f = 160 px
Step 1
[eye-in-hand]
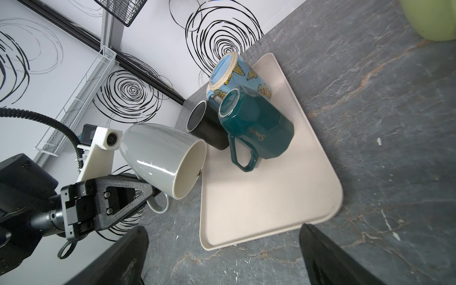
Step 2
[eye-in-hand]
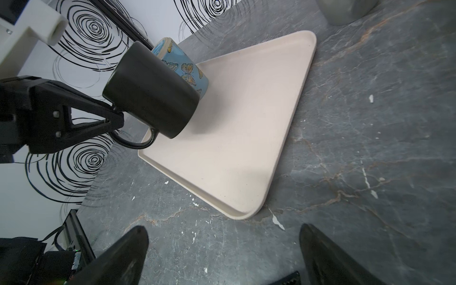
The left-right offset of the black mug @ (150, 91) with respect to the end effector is 8.7 cm to the left.
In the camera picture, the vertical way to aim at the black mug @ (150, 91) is up.
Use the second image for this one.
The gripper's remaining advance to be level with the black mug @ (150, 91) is 14.2 cm.
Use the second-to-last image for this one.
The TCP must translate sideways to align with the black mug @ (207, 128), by 3.1 cm to the left.
